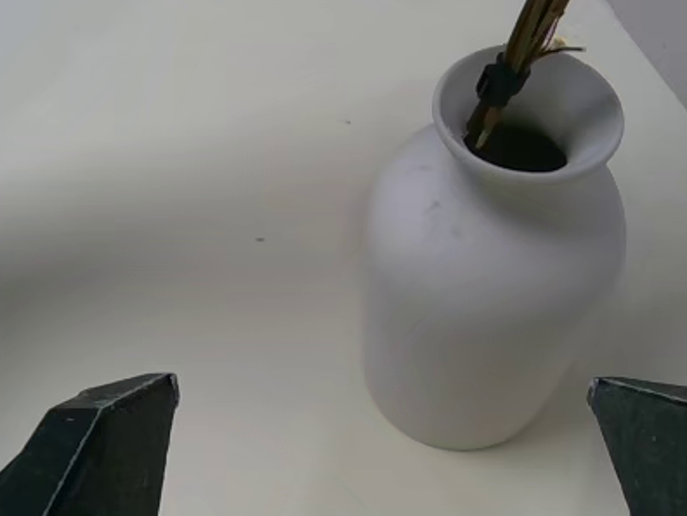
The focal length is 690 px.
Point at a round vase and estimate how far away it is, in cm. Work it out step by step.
Pixel: (493, 304)
Edges: (367, 245), (626, 254)
Size in the image = √((626 - 367)² + (254 - 245)²) = 259 px
Actual size ≈ 7.8 cm
Distance = focal length · actual size / size in the image = 690 · 7.8 / 259 = 20.8 cm
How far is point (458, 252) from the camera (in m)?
0.192
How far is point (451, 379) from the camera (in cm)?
23.2
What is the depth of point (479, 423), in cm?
25.8
